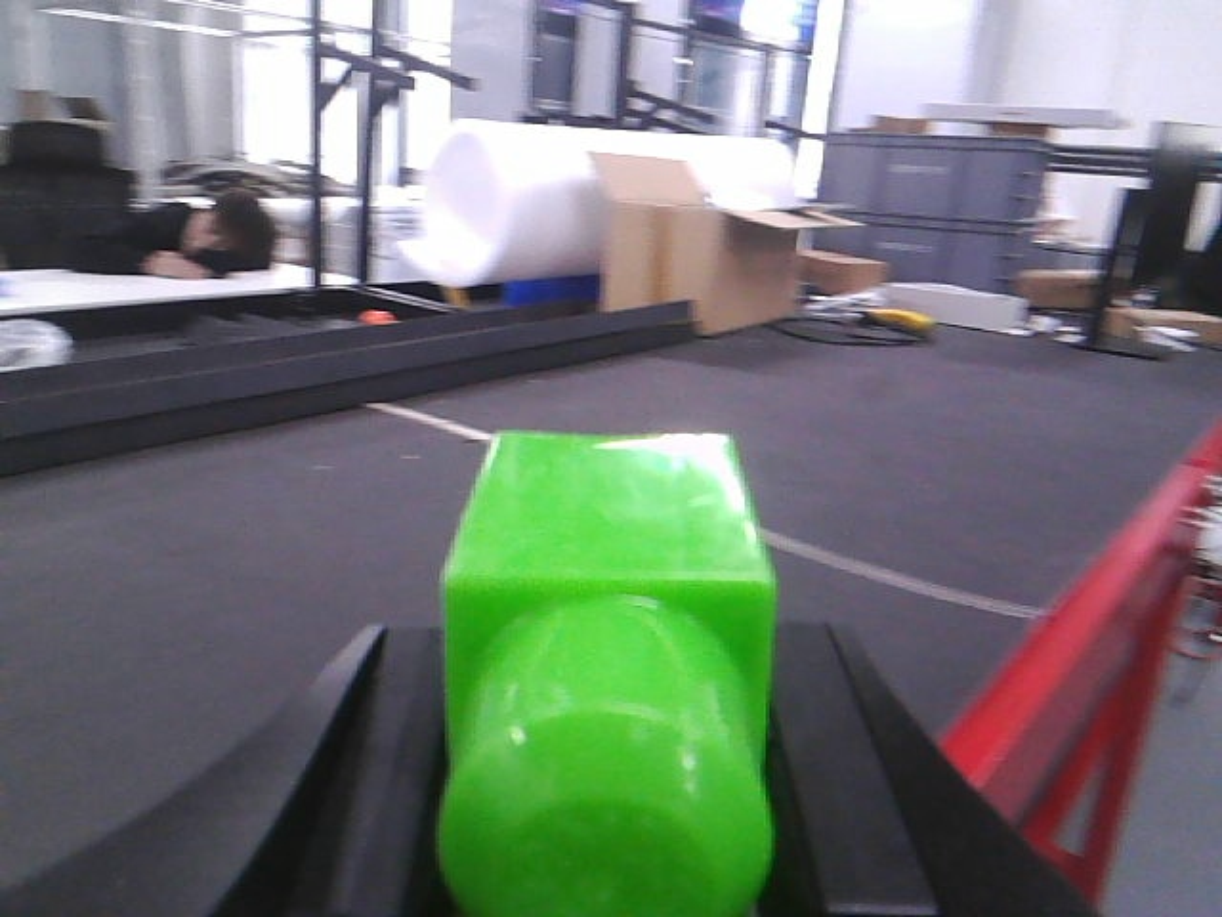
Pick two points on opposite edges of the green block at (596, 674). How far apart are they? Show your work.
Physical size ≈ 3.3 cm
Endpoints: (445, 673), (771, 676)
Size in the image = √((771 - 445)² + (676 - 673)²) = 326 px
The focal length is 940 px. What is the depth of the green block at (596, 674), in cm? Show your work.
Depth = focal length × physical size / size in the image = 940 × 3.3 / 326 = 9.5 cm
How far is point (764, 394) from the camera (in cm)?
148.2
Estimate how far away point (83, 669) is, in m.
0.649
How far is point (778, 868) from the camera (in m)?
0.088
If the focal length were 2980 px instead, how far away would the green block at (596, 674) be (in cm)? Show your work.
Depth = focal length × physical size / size in the image = 2980 × 3.3 / 326 = 30.2 cm
